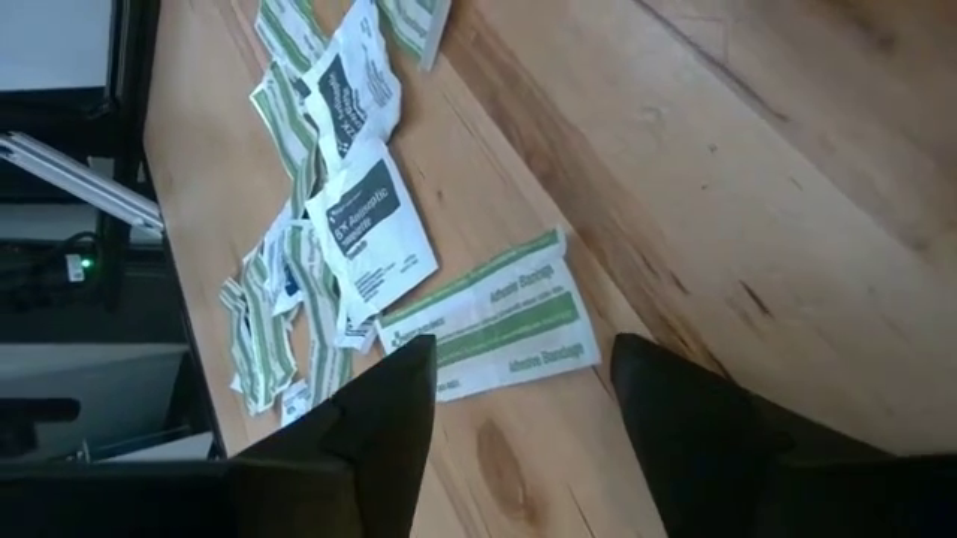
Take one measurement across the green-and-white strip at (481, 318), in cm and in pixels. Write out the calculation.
True size ≈ 3.2 cm
Edge pixels: (468, 274), (502, 386)
Size in the image = sqrt((502 - 468)^2 + (386 - 274)^2) = 117 px
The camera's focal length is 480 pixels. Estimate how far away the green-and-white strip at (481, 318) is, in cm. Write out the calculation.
Distance = focal length * true size / size in the image = 480 * 3.2 / 117 = 13.1 cm
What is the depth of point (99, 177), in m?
0.413
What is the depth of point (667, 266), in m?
0.098
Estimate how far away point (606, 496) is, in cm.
11.4
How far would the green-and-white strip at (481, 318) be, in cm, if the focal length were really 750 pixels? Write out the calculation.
Distance = focal length * true size / size in the image = 750 * 3.2 / 117 = 20.5 cm
